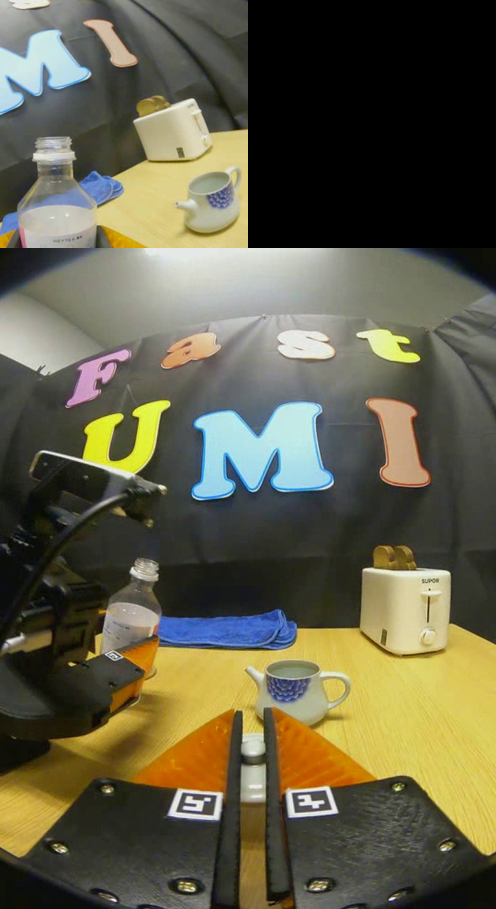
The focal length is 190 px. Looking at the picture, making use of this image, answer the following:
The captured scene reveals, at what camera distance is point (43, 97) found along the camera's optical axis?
54.3 centimetres

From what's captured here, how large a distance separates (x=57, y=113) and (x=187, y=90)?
0.50m

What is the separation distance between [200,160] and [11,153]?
1.778 ft

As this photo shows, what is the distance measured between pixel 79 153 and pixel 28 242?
0.48 meters

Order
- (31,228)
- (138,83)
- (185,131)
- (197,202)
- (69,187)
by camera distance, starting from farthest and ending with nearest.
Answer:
(138,83) → (185,131) → (197,202) → (69,187) → (31,228)

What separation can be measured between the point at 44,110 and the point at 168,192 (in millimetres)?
446

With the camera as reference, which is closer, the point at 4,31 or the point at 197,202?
the point at 197,202

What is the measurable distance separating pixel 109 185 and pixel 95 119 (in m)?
0.26

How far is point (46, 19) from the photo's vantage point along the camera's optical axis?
0.64 m

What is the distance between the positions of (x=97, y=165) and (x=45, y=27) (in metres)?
0.67

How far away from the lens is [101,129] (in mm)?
606

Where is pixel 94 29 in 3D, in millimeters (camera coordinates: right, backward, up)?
(-83, -711, 479)

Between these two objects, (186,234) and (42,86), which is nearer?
(186,234)

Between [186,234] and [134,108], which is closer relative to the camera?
[186,234]

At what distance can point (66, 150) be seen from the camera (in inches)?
4.56

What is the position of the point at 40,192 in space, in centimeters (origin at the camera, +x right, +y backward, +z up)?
(-5.2, -10.0, -5.1)

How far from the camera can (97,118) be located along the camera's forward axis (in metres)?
0.61

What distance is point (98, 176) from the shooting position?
52.5 centimetres

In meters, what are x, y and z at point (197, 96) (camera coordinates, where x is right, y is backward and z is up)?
(0.296, -0.664, 0.125)

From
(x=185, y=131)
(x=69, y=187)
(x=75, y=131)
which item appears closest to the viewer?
(x=69, y=187)

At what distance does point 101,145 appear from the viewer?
23.39 inches

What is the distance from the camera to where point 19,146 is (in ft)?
1.55

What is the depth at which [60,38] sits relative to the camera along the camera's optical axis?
630mm
